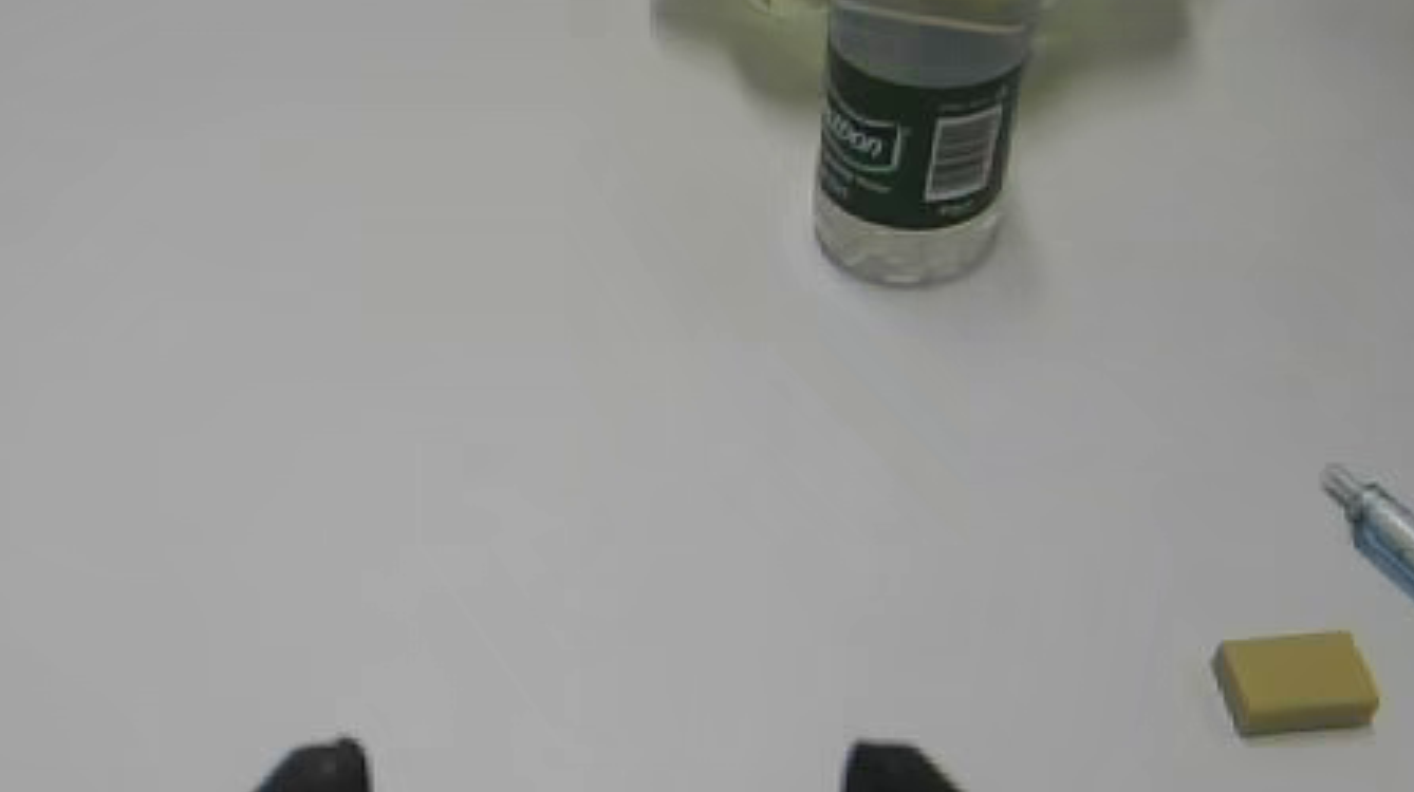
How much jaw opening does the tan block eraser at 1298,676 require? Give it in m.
0.024 metres
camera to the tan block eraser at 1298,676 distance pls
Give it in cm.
38.2 centimetres
